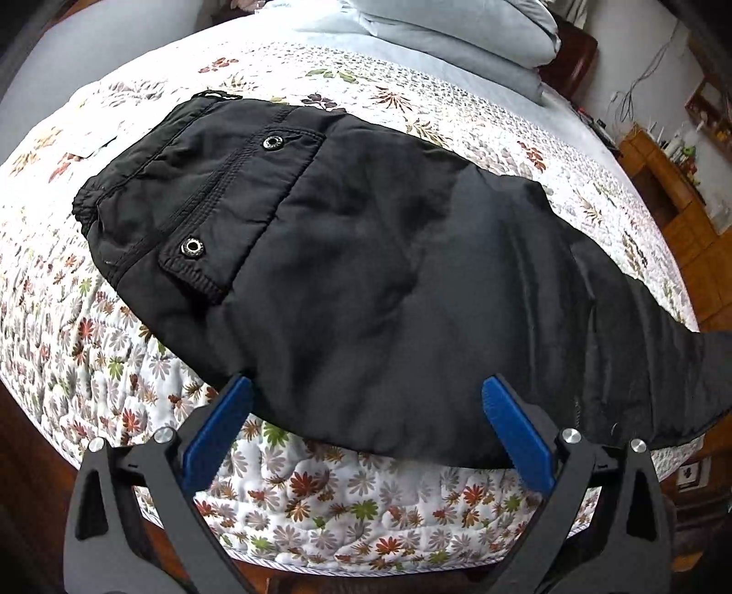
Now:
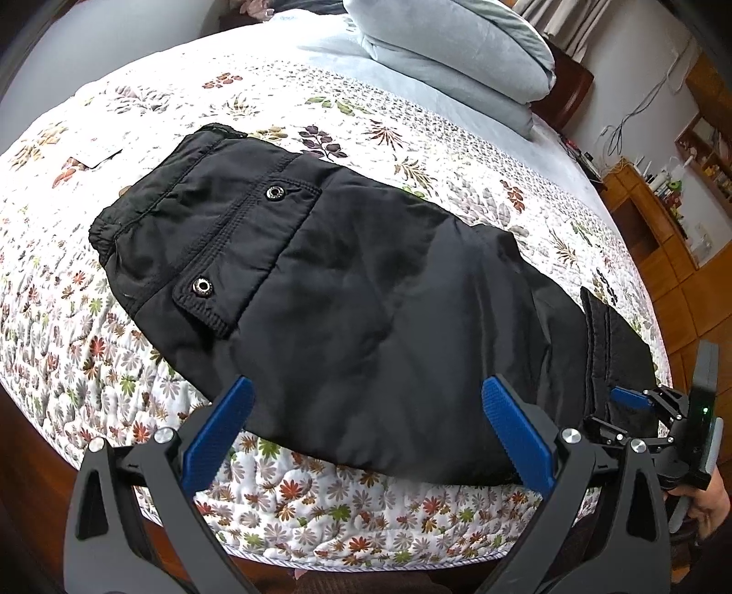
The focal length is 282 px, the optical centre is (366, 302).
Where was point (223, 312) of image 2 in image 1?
[216, 273]
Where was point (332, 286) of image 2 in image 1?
[343, 233]
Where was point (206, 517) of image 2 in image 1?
[207, 517]
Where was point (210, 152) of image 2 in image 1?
[202, 114]
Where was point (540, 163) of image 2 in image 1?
[555, 127]
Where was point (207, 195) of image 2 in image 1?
[199, 154]
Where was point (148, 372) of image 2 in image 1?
[137, 350]
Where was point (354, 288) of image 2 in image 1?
[369, 234]
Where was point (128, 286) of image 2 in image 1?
[111, 253]
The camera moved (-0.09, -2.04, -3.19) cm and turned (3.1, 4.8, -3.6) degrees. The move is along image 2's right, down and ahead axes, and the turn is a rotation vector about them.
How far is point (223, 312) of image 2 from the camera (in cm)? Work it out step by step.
Match in image 1: (216, 273)
Lens distortion: too large to triangulate
Depth ~ 14.6 cm
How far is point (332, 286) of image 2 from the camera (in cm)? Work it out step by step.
Match in image 1: (343, 233)
Lens distortion: small
With the camera's turn undone = (343, 233) rotated by (-3.1, -4.8, 3.6) degrees = (323, 246)
Shift in y = 246 - 286 = -40 px
Pixels from centre = 246 - 302 = -56 px
Depth = (focal length * move down - pixels from centre * move ahead) / shift = (282 * (-2.04) - (-56) * (-3.19)) / (-40) = (-575.28 - 178.64) / (-40) = -753.92 / (-40) = 18.8 cm
